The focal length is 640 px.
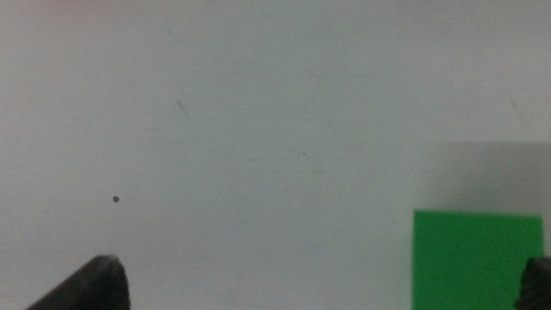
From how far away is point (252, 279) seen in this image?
0.319 metres

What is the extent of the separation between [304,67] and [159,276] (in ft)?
0.432

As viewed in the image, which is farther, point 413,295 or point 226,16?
point 226,16

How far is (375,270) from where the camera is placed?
1.017ft

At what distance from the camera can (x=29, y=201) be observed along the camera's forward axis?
34.8cm

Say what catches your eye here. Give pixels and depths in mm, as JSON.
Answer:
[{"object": "green cube", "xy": [476, 276], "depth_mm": 255}]

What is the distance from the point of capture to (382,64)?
338 millimetres

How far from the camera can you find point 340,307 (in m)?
0.309

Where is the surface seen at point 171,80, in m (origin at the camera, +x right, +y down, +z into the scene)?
(-0.058, -0.041, 0.355)

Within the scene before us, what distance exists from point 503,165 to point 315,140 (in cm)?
9.3

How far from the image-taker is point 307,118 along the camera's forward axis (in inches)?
13.22

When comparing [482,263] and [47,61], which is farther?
[47,61]

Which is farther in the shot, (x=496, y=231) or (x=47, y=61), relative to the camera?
(x=47, y=61)

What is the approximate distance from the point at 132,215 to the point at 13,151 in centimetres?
7.9

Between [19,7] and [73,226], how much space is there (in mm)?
139

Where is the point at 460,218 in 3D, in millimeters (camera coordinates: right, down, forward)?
(76, 26, 264)

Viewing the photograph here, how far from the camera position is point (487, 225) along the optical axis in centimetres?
26.1

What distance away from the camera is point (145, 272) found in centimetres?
32.8
